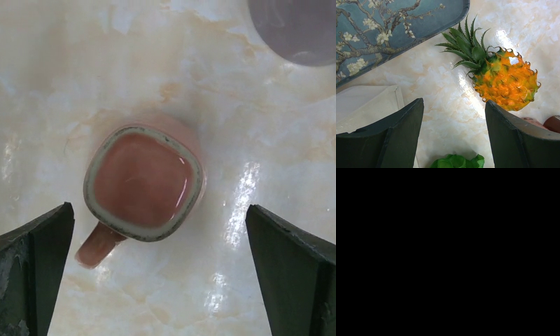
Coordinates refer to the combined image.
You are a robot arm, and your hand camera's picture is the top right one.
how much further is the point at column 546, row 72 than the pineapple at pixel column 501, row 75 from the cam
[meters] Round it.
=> It's 0.10 meters farther away.
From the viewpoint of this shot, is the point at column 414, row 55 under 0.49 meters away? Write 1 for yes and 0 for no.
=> 1
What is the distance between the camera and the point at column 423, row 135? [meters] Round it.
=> The camera is 0.34 meters from the point at column 423, row 135.
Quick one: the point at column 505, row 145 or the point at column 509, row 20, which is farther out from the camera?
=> I think the point at column 509, row 20.
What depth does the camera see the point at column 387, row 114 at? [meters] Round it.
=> The depth is 0.27 meters.
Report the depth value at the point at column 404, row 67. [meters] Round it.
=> Its depth is about 0.32 meters.
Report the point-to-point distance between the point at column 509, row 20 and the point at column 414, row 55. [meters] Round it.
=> 0.21 meters or so.
